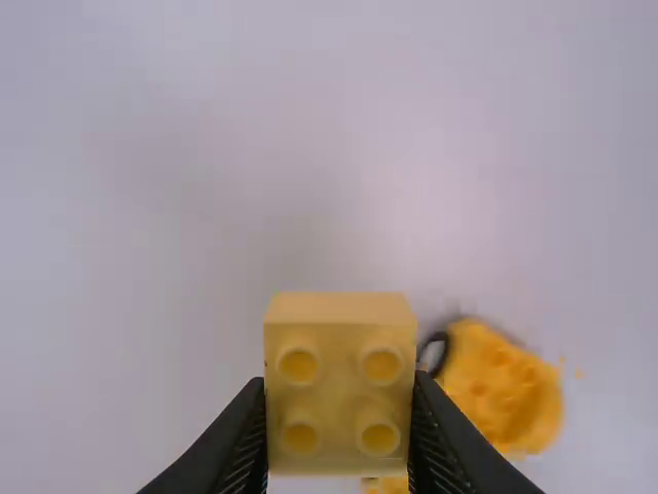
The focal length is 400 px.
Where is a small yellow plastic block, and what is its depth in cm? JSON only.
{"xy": [339, 349], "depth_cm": 8.8}
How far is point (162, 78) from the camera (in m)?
0.18
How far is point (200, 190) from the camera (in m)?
0.18
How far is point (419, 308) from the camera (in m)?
0.19
